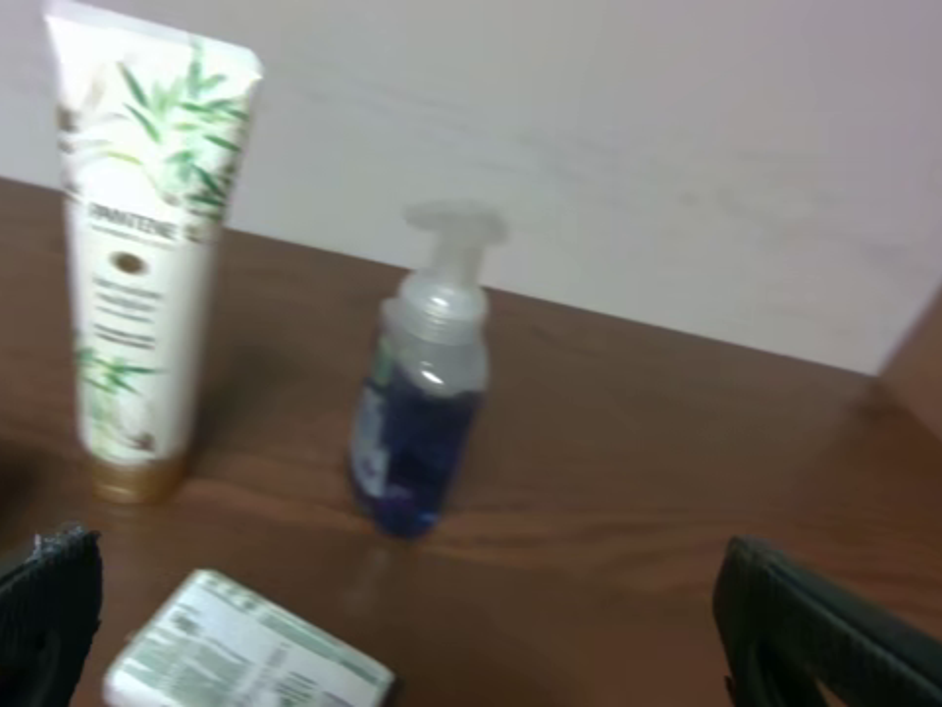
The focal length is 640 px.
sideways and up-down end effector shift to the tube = 8.9 cm left / 6.3 cm up
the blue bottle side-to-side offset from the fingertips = 1.1 cm right
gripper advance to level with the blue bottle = 18.3 cm
